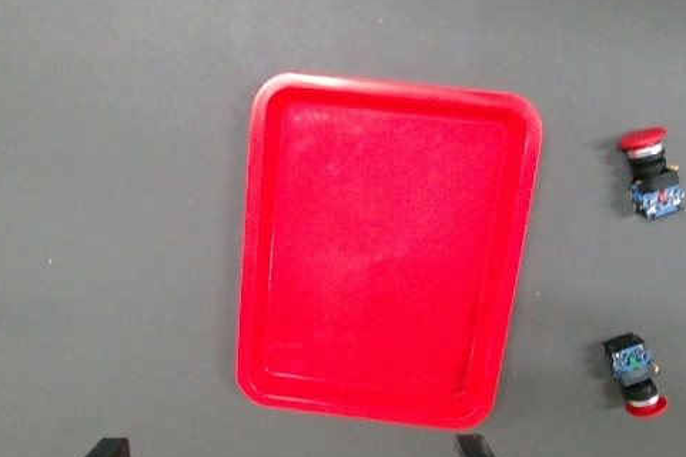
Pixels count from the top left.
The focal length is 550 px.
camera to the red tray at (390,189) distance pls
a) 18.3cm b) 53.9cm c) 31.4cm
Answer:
b) 53.9cm
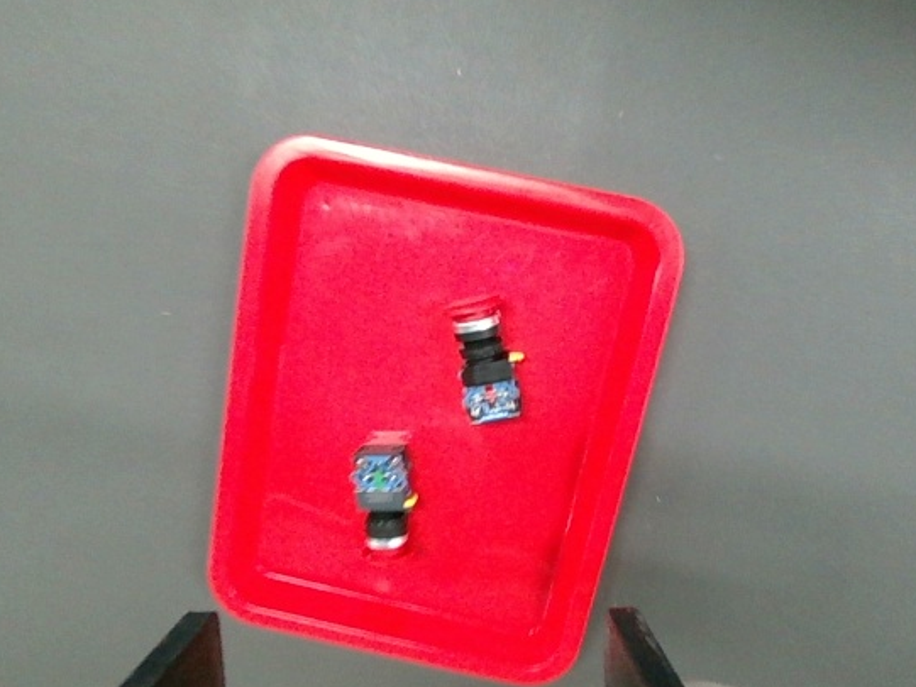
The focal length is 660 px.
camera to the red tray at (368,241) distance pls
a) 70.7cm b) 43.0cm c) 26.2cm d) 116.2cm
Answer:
b) 43.0cm
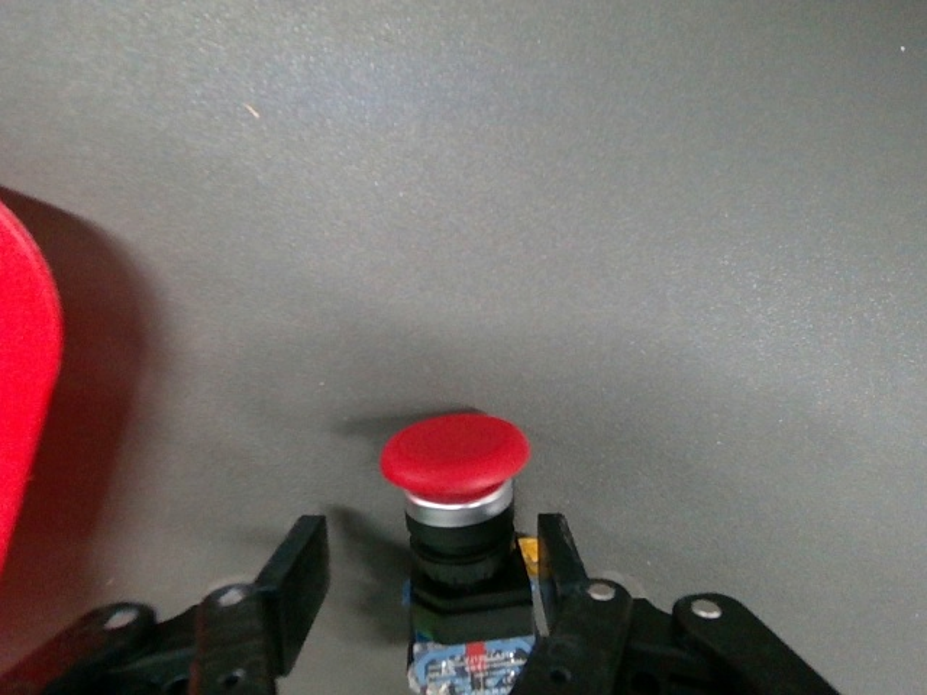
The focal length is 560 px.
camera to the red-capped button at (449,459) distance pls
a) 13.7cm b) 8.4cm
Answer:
a) 13.7cm
